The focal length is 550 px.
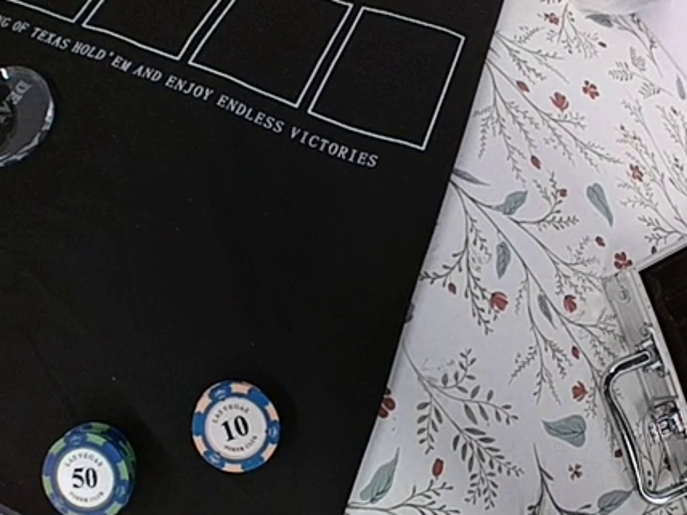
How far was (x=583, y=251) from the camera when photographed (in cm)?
33.5

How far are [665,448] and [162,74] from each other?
395 mm

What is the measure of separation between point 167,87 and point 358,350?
0.594ft

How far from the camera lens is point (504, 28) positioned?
37.7 cm

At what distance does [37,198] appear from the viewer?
0.842ft

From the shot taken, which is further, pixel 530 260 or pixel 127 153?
pixel 530 260

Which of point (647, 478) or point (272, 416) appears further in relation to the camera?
point (647, 478)

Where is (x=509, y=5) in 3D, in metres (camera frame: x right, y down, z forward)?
(0.127, -0.201, 0.387)

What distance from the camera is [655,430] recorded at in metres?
0.29

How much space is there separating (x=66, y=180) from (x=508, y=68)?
29.6 centimetres

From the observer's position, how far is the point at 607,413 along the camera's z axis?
0.30 m

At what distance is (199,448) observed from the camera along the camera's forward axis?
226mm

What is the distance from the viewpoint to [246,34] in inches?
12.35

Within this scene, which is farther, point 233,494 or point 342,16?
point 342,16

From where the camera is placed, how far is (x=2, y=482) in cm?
21.3

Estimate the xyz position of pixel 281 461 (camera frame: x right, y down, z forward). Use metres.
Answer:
(-0.030, 0.096, 0.247)

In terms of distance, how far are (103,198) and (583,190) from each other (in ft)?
0.99

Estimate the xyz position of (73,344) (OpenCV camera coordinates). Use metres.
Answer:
(-0.132, 0.040, 0.242)

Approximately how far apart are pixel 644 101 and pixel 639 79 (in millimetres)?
24

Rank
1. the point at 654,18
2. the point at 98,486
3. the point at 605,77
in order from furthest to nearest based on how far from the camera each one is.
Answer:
the point at 654,18, the point at 605,77, the point at 98,486

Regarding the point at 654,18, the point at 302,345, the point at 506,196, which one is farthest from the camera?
the point at 654,18

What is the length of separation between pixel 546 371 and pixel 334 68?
0.22 m

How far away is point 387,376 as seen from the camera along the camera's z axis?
10.60 inches
